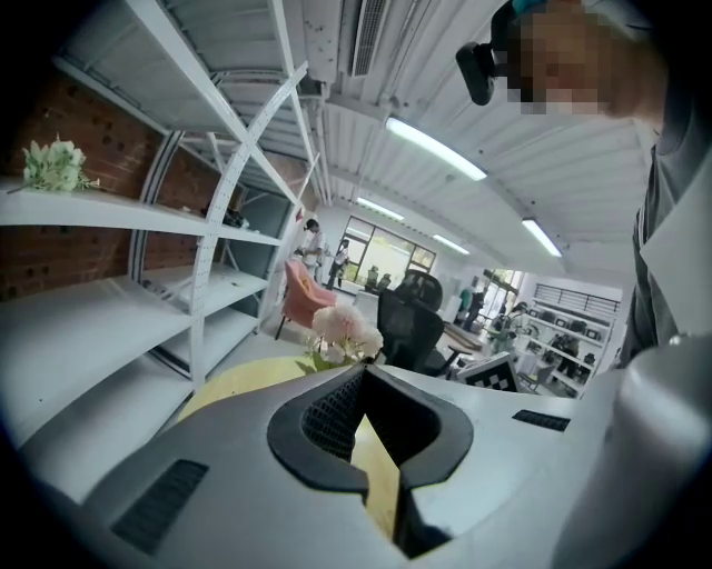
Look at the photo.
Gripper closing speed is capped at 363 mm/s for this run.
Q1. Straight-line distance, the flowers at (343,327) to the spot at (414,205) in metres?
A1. About 3.96 metres

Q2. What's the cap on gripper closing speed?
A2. The gripper closing speed is capped at 363 mm/s.

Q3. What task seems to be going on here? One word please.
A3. Unclear

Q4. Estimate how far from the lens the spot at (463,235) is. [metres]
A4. About 3.79 metres

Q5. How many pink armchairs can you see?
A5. Just one

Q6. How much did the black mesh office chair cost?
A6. Can't tell from the photo

